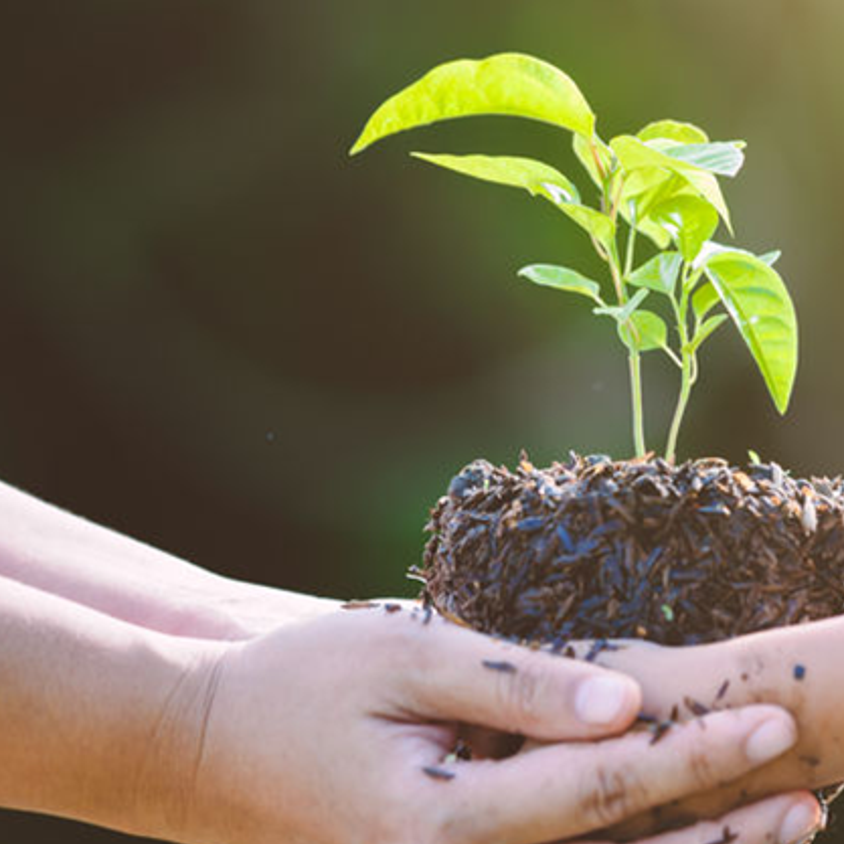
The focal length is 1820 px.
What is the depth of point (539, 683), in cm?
43.3
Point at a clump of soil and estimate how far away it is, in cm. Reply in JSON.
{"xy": [648, 549], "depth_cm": 45.1}
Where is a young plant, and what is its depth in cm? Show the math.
Pixel: (622, 219)
Edges: (444, 65), (796, 369)
Apparent span = sqrt((796 - 444)^2 + (369 - 65)^2) = 465 px
Real span: about 12.3 cm
Distance from the camera = focal length * real span / apparent span = 1820 * 12.3 / 465 = 48.1 cm
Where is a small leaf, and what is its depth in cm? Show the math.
Pixel: (484, 98)
Edges: (375, 110), (577, 90)
Apparent span = sqrt((577 - 375)^2 + (110 - 90)^2) = 203 px
Real span: about 5.2 cm
Distance from the camera = focal length * real span / apparent span = 1820 * 5.2 / 203 = 46.6 cm
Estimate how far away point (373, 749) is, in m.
0.443
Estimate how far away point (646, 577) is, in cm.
45.1
